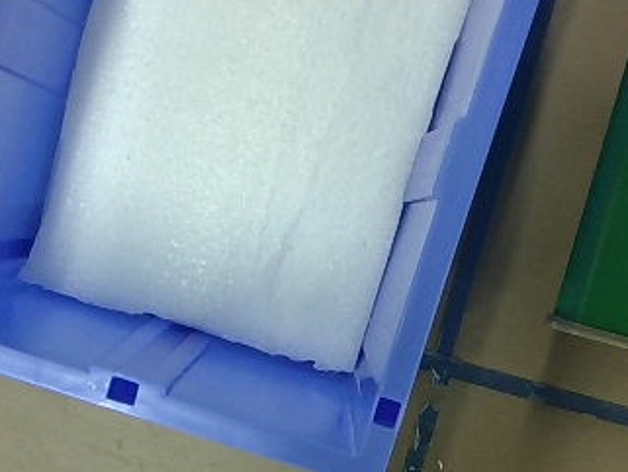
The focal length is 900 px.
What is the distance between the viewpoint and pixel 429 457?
0.466 m

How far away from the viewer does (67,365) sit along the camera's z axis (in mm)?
332

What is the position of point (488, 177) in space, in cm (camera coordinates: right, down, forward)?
(8.8, -3.0, 46.1)

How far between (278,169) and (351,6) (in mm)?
83

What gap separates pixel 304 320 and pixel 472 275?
0.092 metres

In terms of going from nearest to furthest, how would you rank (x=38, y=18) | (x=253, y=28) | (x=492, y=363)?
(x=38, y=18) < (x=253, y=28) < (x=492, y=363)

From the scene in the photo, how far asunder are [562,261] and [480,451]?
10.7 centimetres

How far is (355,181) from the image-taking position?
0.432 meters

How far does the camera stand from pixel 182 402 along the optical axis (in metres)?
0.333

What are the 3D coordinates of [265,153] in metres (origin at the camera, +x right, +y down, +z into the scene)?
(-0.023, -0.039, 0.432)

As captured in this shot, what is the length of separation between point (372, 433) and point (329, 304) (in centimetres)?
11.4

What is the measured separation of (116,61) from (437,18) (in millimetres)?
152

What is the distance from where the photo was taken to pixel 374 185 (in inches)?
17.02

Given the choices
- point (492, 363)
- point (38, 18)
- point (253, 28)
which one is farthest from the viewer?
point (492, 363)

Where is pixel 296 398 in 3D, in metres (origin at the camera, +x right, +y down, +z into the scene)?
(-0.008, 0.069, 0.381)

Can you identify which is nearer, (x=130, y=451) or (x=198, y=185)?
(x=198, y=185)

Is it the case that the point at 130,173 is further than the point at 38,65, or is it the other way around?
the point at 130,173

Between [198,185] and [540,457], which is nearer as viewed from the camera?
[198,185]

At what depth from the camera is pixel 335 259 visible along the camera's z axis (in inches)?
17.08

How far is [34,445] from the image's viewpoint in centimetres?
46.9

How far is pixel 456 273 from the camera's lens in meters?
0.463

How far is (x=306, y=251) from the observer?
17.07 inches

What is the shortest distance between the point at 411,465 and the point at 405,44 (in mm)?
212
